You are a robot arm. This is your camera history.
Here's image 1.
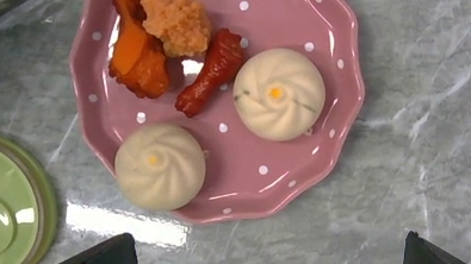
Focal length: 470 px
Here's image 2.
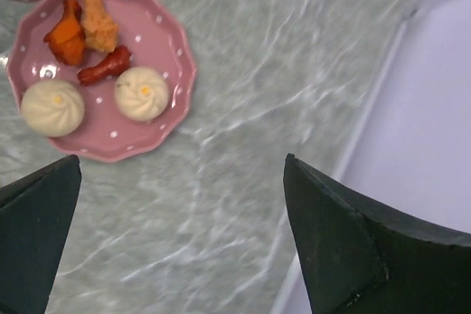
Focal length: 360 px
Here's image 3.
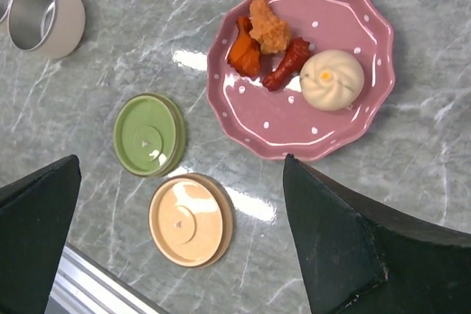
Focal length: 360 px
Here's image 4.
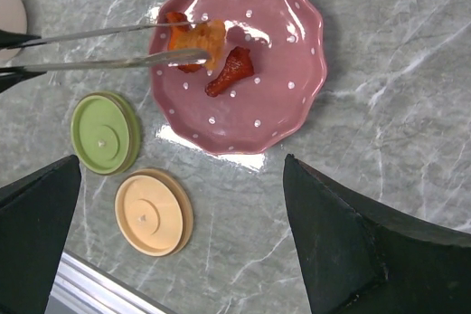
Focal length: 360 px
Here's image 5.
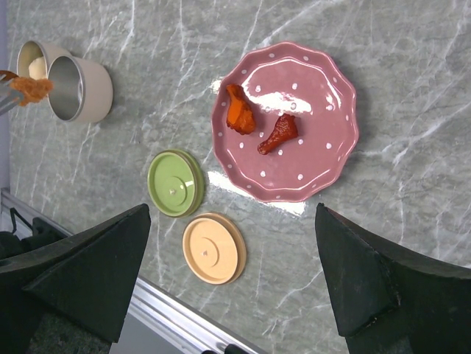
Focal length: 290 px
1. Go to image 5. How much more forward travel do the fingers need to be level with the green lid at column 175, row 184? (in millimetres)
About 208 mm, forward only.
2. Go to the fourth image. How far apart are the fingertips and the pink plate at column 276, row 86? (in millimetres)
I estimate 230 mm.
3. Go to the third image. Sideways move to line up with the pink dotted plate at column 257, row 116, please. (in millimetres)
Roughly 78 mm right for the pink dotted plate at column 257, row 116.
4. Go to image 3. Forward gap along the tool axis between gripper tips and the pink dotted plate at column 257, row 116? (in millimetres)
178 mm.
